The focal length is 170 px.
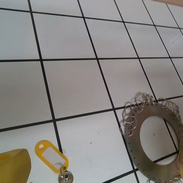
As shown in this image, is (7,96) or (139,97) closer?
(7,96)

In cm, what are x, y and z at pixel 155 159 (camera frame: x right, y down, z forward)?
(10.6, 11.2, 27.6)

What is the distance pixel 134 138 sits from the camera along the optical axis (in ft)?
0.91

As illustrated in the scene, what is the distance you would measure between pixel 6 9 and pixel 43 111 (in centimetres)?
18.8

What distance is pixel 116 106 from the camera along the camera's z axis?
0.29m

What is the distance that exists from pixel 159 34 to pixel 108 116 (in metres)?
0.28

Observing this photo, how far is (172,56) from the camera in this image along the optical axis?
414mm

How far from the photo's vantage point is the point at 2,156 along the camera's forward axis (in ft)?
0.28

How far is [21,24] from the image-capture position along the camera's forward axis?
0.30m

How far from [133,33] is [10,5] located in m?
0.25

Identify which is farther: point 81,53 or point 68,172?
point 81,53

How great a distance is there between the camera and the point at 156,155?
280 mm

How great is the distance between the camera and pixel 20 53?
0.905 ft

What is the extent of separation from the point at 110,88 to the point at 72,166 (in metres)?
0.14

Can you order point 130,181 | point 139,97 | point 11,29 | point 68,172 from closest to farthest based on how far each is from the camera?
point 68,172, point 130,181, point 11,29, point 139,97

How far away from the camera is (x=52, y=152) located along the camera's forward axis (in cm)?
22.9

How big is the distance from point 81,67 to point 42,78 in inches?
2.74

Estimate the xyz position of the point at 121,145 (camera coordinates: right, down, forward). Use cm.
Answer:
(4.7, 8.4, 26.7)

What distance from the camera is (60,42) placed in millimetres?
311

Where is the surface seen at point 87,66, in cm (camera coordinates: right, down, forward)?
(-0.7, -4.4, 31.0)

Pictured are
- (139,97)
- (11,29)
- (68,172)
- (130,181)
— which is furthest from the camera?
(139,97)

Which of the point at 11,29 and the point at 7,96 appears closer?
the point at 7,96

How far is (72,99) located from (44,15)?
16.9cm
